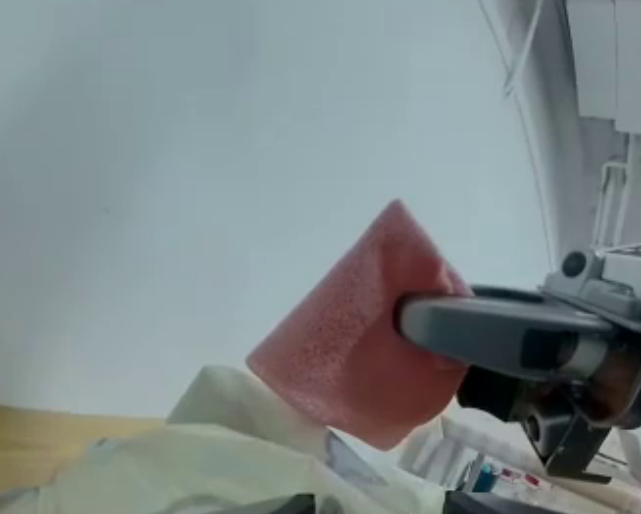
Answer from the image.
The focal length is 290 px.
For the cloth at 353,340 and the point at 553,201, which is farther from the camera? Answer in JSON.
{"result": "point at 553,201"}

